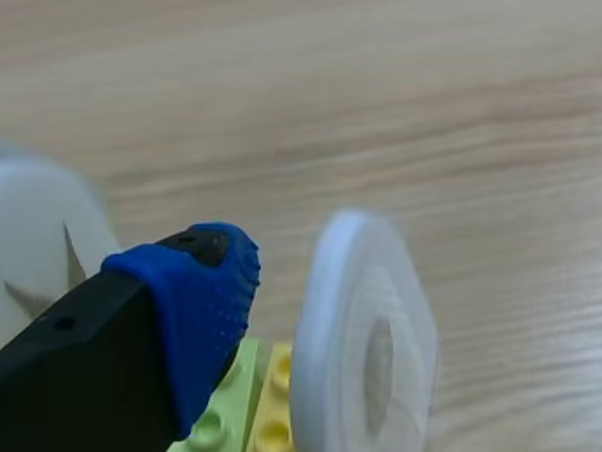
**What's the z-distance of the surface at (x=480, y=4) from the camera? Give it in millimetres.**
About 247mm

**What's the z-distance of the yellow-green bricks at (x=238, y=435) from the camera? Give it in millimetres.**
About 163mm

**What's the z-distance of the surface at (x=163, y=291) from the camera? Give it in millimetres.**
About 102mm

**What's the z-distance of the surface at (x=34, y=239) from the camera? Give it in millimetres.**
About 131mm

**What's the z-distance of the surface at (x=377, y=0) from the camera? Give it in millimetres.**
About 263mm

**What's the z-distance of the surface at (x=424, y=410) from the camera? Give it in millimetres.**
About 173mm

